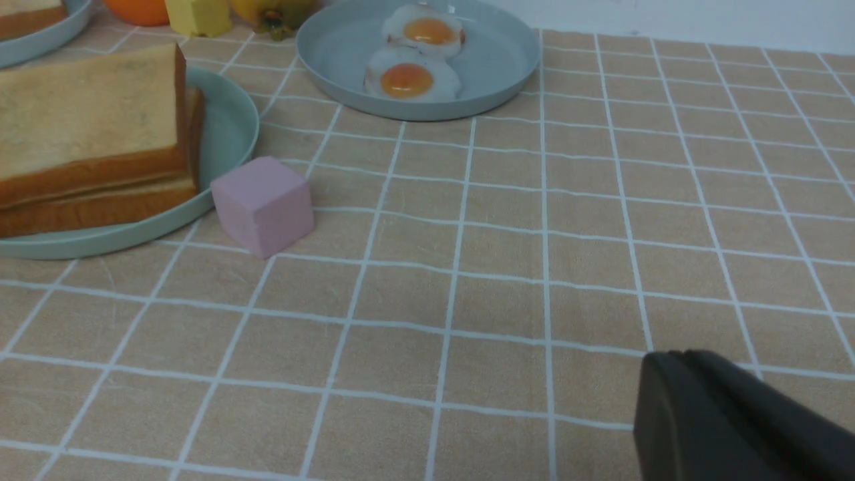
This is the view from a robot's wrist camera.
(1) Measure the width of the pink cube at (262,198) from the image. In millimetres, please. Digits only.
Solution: 52
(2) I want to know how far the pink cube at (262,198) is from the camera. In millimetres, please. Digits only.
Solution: 300
